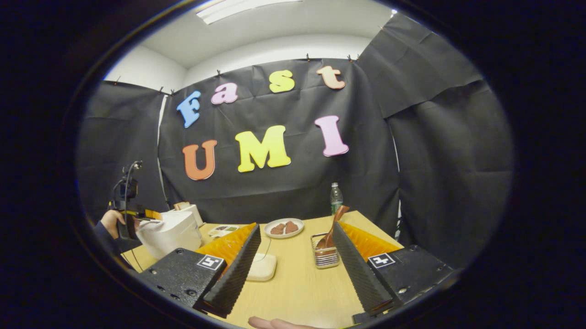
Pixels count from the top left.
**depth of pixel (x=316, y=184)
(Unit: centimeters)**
about 88.9cm

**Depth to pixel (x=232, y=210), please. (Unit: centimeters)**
about 88.9cm

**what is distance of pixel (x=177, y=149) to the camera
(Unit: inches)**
about 33.5in

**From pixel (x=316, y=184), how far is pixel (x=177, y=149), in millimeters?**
about 1060mm

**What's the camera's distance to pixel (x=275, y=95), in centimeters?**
about 94.8cm

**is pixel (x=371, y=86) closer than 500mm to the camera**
no

